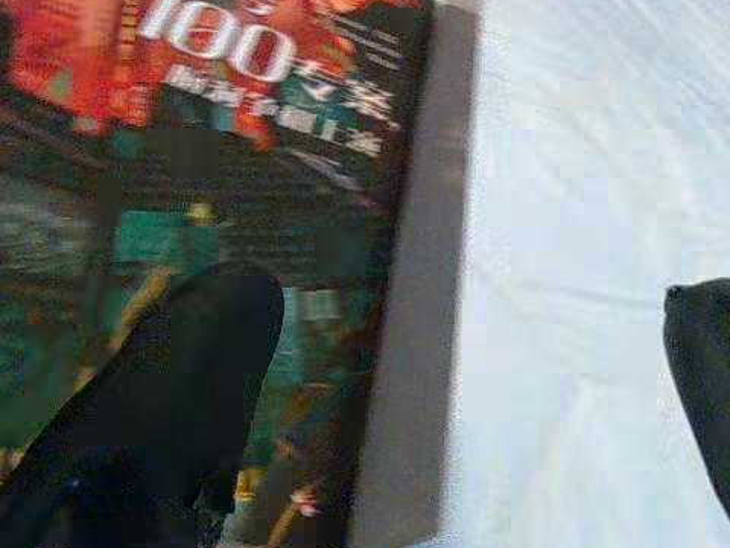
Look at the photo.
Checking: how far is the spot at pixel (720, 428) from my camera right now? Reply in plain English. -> The range from the camera to the spot at pixel (720, 428) is 8.1 centimeters.
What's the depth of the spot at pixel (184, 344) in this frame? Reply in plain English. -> The z-distance from the camera to the spot at pixel (184, 344) is 7.6 centimeters.
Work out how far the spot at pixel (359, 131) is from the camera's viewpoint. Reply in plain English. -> The distance from the camera to the spot at pixel (359, 131) is 20.1 centimeters.
